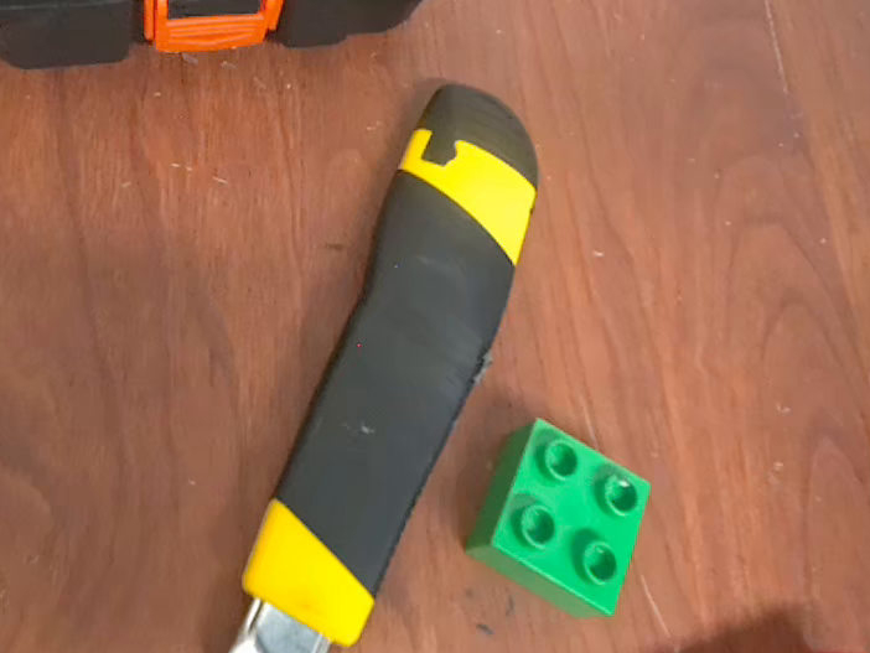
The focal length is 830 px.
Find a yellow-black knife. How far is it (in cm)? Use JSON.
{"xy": [393, 376], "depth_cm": 20.3}
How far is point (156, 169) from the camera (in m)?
0.229
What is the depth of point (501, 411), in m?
0.222
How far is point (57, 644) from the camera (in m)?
0.184
